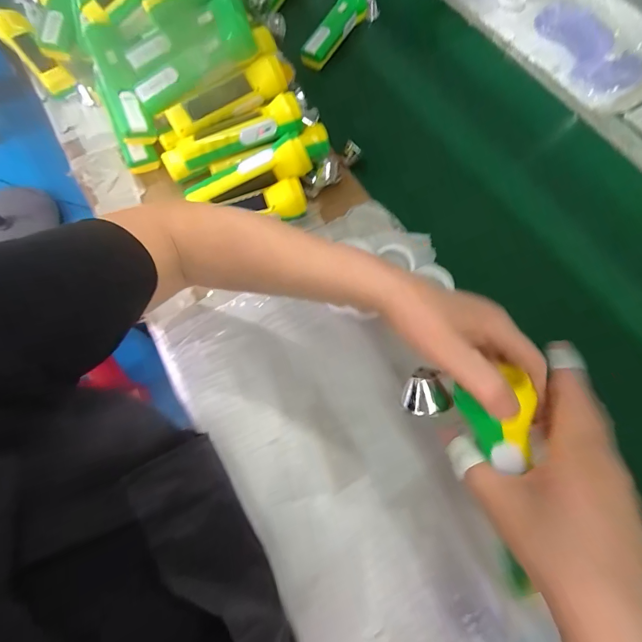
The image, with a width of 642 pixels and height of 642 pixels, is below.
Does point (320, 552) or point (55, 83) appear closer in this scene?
point (320, 552)

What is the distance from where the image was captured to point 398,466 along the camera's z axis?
369 millimetres

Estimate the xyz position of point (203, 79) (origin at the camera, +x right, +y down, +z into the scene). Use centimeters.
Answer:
(-14.9, -30.8, 42.0)

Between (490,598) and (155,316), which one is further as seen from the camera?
(155,316)

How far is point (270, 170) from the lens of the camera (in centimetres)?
41.5

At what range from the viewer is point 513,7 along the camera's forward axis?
0.621m

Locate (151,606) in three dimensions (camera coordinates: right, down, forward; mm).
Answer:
(-86, 146, 185)

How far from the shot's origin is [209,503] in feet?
0.845

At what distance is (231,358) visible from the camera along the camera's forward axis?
1.294 ft

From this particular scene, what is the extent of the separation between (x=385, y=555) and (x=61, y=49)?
0.772 m

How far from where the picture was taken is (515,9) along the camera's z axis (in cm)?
61.8

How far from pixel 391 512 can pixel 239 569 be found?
6.92 inches

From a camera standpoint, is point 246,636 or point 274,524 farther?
point 274,524

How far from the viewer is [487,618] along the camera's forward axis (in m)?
0.325

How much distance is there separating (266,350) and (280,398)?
56mm

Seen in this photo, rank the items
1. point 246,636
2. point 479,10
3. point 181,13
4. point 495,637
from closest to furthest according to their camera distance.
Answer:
1. point 246,636
2. point 495,637
3. point 181,13
4. point 479,10

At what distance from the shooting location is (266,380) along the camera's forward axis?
390mm

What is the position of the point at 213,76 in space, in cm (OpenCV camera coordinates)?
(-13.8, -31.4, 42.1)

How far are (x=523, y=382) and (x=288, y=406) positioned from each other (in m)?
0.235

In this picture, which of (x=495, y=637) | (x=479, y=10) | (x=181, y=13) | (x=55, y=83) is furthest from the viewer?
(x=479, y=10)

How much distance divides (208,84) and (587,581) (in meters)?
0.574

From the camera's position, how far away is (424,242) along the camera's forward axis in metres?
0.450

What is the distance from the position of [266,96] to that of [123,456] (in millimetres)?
446
